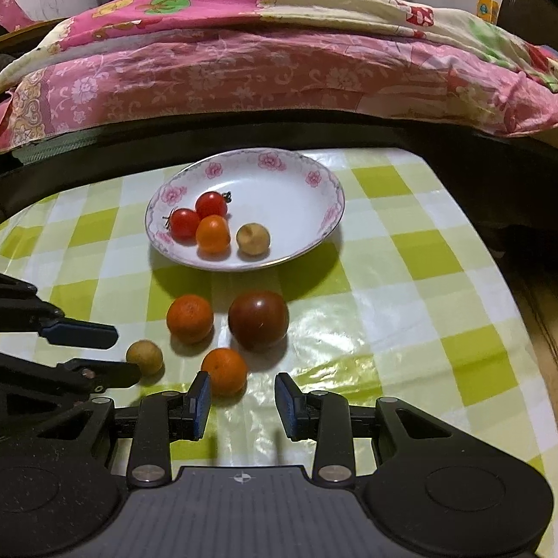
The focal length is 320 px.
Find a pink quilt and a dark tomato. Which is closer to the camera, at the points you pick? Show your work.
Pink quilt: at (242, 72), depth: about 30.0 cm
Dark tomato: at (258, 319), depth: about 19.9 cm
Depths: 19.9 < 30.0
Closer to the camera: dark tomato
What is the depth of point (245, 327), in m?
0.202
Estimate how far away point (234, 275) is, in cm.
26.6
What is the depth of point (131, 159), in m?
0.374
